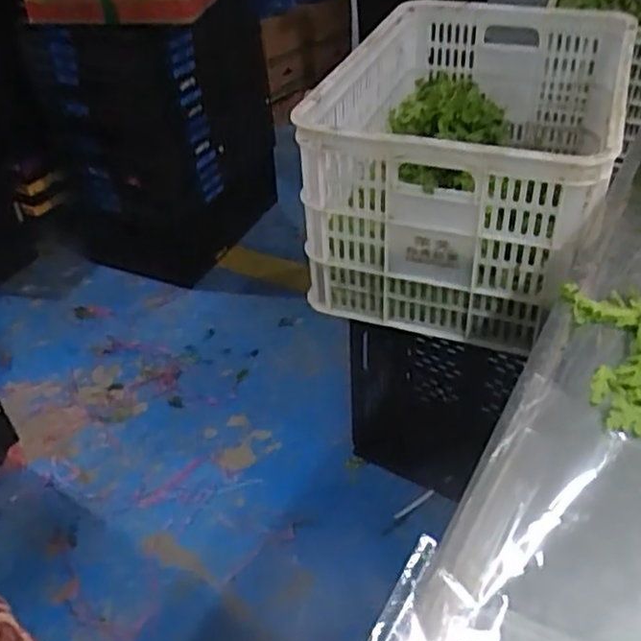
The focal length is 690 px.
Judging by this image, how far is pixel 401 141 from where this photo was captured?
34.25 inches

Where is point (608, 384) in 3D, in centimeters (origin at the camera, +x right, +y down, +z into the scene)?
(25.8, 5.7, 62.0)

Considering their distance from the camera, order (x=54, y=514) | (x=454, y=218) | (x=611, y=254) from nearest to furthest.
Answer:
(x=611, y=254) < (x=454, y=218) < (x=54, y=514)

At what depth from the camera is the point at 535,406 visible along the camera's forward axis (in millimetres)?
570

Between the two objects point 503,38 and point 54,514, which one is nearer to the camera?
point 503,38

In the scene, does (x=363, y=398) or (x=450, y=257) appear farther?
(x=363, y=398)

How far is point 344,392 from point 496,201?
3.250ft

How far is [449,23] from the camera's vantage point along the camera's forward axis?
53.78 inches

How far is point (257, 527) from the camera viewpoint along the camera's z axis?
59.57 inches

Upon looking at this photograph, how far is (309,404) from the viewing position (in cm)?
175.8

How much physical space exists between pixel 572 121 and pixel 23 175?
1.59m

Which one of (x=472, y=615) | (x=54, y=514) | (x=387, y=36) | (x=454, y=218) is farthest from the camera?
(x=54, y=514)

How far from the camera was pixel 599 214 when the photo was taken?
32.56 inches

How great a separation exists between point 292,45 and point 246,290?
1.16 metres

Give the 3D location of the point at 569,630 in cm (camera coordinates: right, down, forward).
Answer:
(16.2, 20.2, 45.2)

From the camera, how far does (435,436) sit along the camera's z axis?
166.7cm

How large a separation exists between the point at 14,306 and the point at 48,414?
0.43m

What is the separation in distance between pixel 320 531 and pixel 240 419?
1.179 ft

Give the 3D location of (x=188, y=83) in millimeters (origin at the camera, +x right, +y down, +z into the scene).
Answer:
(-361, -647, 1892)

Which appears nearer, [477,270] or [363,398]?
[477,270]

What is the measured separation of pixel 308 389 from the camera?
1811mm

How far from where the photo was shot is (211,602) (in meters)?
1.38

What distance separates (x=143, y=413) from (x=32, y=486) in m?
0.31
